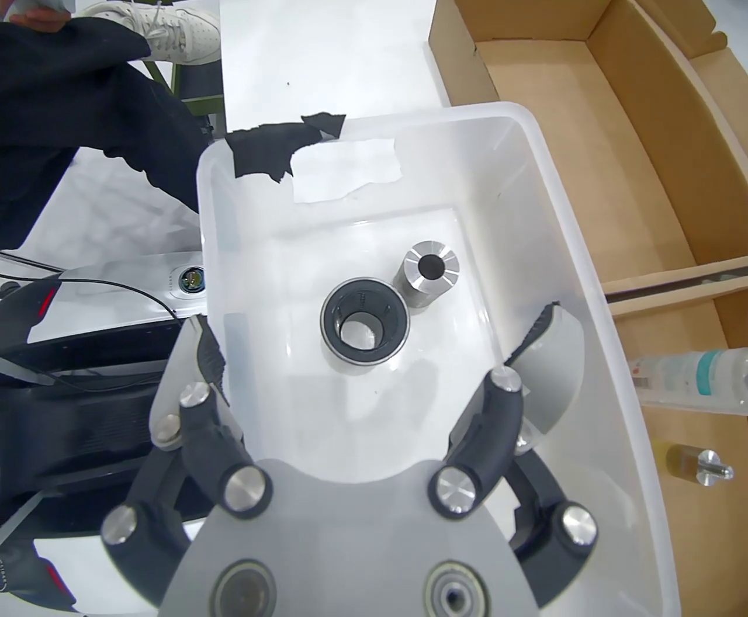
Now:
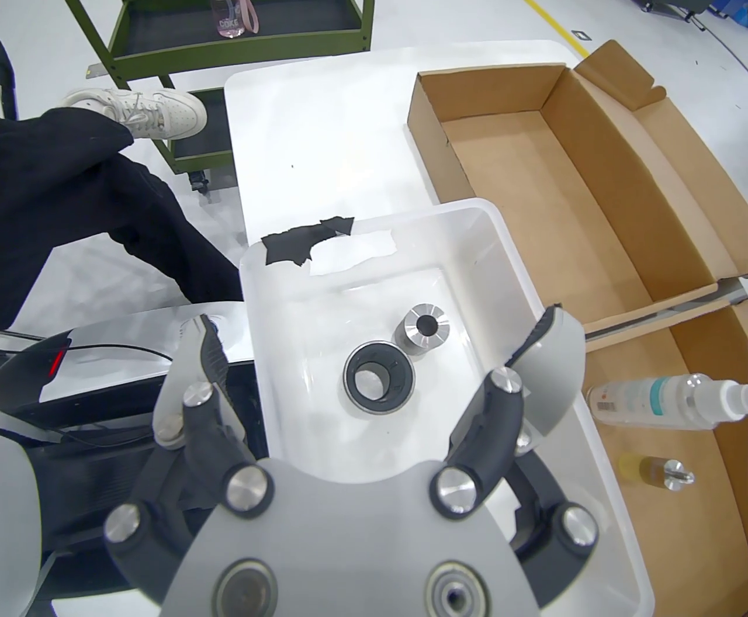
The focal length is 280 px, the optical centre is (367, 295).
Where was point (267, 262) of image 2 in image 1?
[237, 173]
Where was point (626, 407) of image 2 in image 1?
[663, 384]
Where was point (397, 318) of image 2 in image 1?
[397, 262]
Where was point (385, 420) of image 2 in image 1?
[373, 376]
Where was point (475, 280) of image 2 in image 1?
[495, 219]
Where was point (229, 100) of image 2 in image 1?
[223, 11]
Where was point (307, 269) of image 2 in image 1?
[289, 190]
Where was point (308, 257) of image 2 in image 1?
[288, 170]
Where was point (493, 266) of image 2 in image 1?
[521, 197]
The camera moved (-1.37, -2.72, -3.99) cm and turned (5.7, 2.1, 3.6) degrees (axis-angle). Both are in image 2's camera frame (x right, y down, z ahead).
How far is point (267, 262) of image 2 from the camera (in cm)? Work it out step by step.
Match in image 1: (237, 173)
Lens distortion: small
Corrected for the turn = (237, 173) rotated by (-5.7, -2.1, -3.6) degrees = (223, 211)
Shift in y = 211 - 262 = -51 px
Pixels from centre = 211 - 295 = -84 px
Depth = (focal length * move down - pixels from centre * move ahead) / shift = (280 * (-2.72) - (-84) * (-3.99)) / (-51) = (-761.6 - 335.16) / (-51) = -1096.76 / (-51) = 21.5 cm
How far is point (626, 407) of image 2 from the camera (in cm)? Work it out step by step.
Match in image 1: (663, 384)
Lens distortion: too large to triangulate
Depth by eye: about 21.5 cm
